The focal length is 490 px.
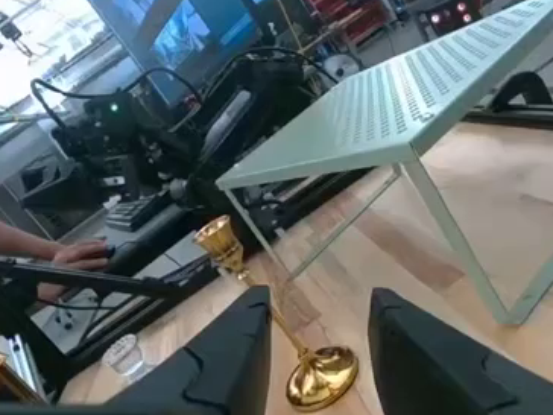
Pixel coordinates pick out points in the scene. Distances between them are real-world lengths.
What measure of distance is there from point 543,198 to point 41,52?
4.35 meters

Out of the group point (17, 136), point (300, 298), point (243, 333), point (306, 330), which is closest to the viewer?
point (243, 333)

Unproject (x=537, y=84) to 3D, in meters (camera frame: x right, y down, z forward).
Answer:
(0.334, -0.157, 0.633)

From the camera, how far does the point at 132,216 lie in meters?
1.13

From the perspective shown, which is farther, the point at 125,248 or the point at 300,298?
the point at 125,248

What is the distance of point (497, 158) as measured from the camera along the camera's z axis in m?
0.56

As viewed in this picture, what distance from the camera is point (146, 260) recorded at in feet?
3.54

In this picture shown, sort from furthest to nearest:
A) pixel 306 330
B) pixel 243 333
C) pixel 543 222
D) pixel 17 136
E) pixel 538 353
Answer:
1. pixel 17 136
2. pixel 306 330
3. pixel 543 222
4. pixel 538 353
5. pixel 243 333

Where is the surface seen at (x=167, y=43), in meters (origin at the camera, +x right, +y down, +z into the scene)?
(-0.283, -0.426, 1.291)

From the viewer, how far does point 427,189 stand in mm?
299

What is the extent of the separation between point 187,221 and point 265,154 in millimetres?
627

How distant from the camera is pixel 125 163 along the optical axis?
2.078 feet

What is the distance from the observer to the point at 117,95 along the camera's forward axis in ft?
2.25

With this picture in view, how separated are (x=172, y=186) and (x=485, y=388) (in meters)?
0.70

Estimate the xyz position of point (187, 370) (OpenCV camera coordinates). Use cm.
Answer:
(-1.2, 2.2, 6.7)

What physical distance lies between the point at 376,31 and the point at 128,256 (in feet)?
11.99

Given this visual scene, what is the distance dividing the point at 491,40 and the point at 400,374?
351 millimetres

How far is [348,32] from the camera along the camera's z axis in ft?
13.54

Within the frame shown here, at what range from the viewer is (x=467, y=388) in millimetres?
63

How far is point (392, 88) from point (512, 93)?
0.974 ft

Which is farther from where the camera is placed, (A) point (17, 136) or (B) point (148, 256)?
(A) point (17, 136)

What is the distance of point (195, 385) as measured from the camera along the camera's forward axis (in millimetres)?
63

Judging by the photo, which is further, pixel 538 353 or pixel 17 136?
pixel 17 136
